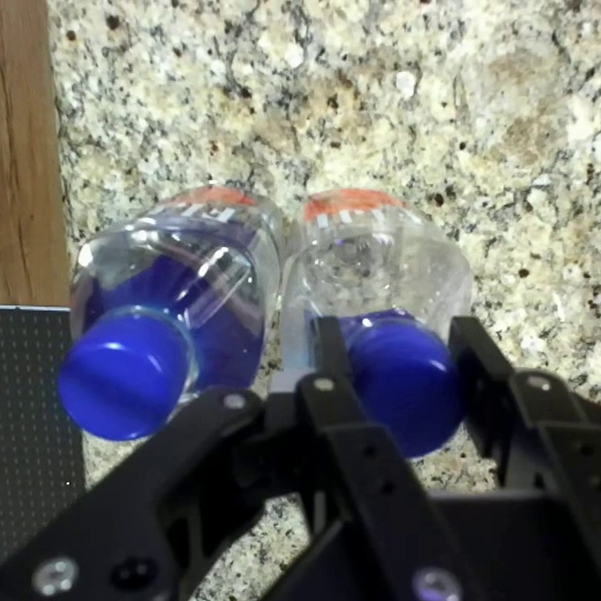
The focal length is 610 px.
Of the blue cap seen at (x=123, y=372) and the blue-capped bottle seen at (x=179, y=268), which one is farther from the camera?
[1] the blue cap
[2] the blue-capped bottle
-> 2
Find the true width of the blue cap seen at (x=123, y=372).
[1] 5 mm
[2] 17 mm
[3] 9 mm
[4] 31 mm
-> 4
